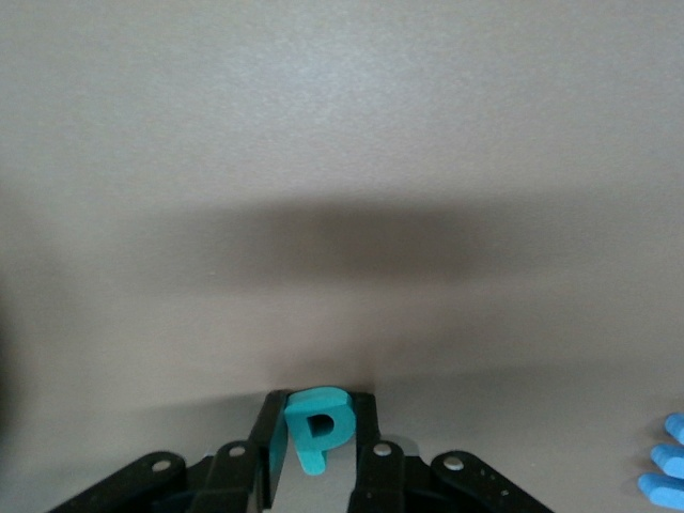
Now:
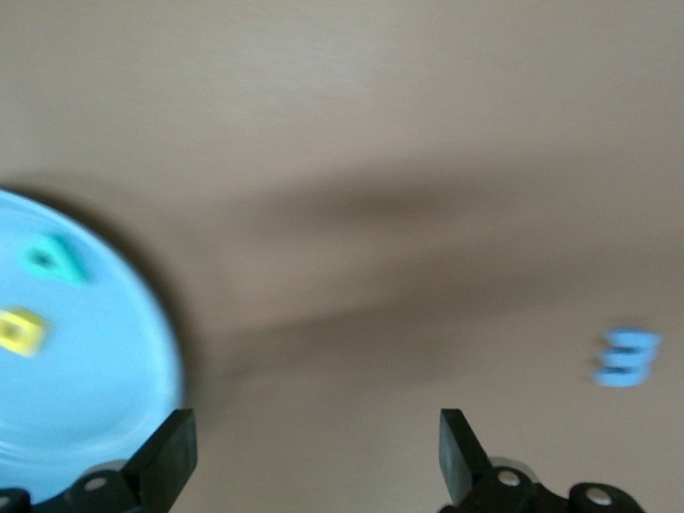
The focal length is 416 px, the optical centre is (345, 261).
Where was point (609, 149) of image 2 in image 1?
out of view
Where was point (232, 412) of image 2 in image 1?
[64, 485]
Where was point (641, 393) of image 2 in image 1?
out of view
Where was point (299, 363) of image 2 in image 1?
[174, 420]
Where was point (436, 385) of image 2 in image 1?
hidden
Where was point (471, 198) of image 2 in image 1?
[467, 184]
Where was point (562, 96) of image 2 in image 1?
[630, 30]
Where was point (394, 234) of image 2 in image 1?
[338, 230]
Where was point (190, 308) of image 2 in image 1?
[3, 314]
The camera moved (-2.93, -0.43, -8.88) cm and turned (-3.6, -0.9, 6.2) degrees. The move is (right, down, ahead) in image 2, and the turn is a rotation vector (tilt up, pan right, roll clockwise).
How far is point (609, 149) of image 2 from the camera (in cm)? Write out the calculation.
Same point in image 1: out of view, so can't triangulate
Depth ≈ 21.8 cm
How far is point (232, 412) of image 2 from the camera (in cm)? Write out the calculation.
Same point in image 1: (64, 485)
Lens distortion: small
Corrected for the turn = (64, 485) rotated by (3.6, 0.9, -6.2) degrees = (106, 477)
Shift in x = 106 - 232 = -126 px
Pixels from centre = 106 - 345 = -239 px
Depth = (focal length * move right - pixels from centre * move ahead) / shift = (416 * (-2.93) - (-239) * (-8.88)) / (-126) = (-1218.88 - 2122.32) / (-126) = -3341.2 / (-126) = 26.5 cm
